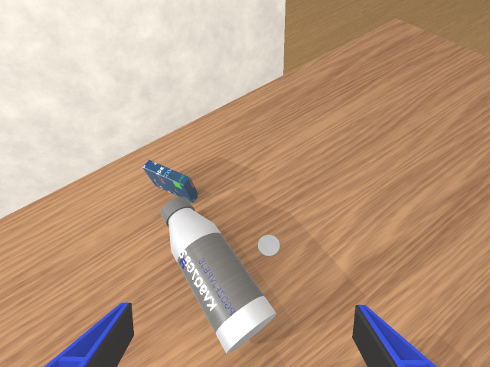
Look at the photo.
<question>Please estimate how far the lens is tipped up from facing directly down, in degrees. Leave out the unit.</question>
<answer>34</answer>
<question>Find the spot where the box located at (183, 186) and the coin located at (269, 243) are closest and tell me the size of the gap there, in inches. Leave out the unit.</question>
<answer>3</answer>
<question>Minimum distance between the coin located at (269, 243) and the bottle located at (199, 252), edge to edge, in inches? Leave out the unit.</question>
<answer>1</answer>
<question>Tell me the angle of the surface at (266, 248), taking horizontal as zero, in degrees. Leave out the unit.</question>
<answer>0</answer>
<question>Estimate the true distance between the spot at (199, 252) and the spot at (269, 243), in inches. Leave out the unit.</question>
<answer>3</answer>
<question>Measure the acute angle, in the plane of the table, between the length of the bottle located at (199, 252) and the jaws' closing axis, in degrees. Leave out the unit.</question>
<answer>55</answer>
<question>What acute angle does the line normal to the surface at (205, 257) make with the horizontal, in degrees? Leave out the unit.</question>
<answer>89</answer>
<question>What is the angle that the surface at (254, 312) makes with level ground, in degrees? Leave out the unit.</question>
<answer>25</answer>
